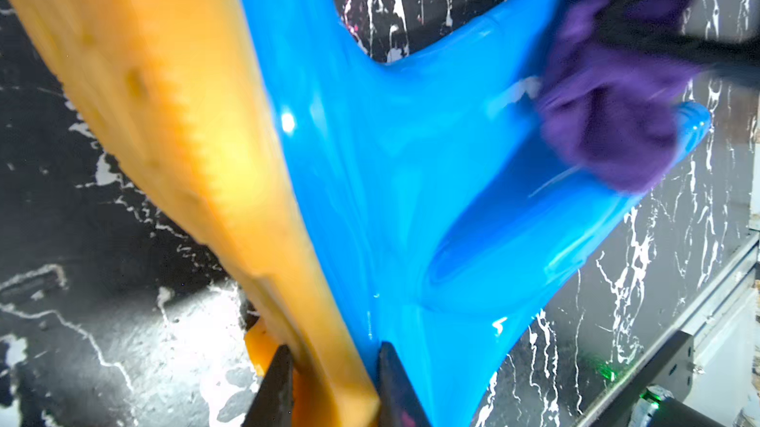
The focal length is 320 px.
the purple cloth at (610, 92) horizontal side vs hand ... right
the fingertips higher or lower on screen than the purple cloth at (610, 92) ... lower
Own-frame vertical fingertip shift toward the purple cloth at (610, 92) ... up
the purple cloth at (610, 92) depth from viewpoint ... 15 cm
